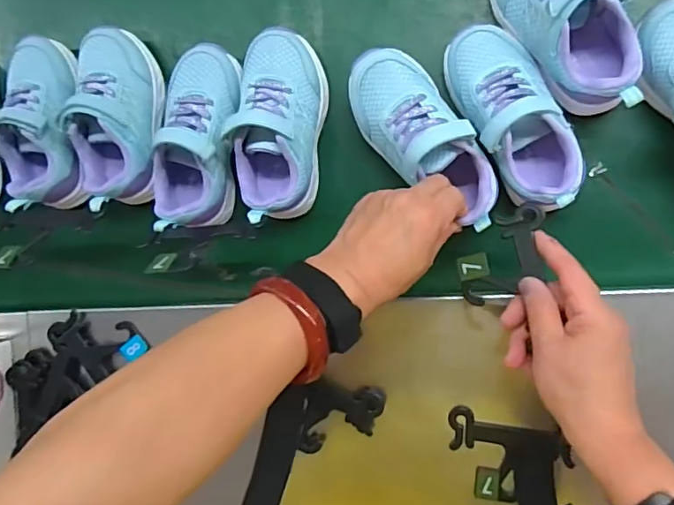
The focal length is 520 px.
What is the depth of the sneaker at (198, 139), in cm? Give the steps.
Edges: (202, 43), (192, 227)
True size across the view ~ 16.5 cm
Apparent size = sqrt((202 - 192)**2 + (227 - 43)**2) = 184 px
Distance from the camera = focal length * true size / apparent size = 520 * 16.5 / 184 = 46.6 cm
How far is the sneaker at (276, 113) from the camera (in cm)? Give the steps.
Edges: (280, 28), (256, 223)
True size across the view ~ 17.1 cm
Apparent size = sqrt((280 - 256)**2 + (223 - 28)**2) = 196 px
Distance from the camera = focal length * true size / apparent size = 520 * 17.1 / 196 = 45.4 cm
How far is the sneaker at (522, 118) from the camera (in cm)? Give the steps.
Edges: (463, 30), (568, 205)
True size across the view ~ 16.3 cm
Apparent size = sqrt((568 - 463)**2 + (205 - 30)**2) = 204 px
Distance from the camera = focal length * true size / apparent size = 520 * 16.3 / 204 = 41.5 cm
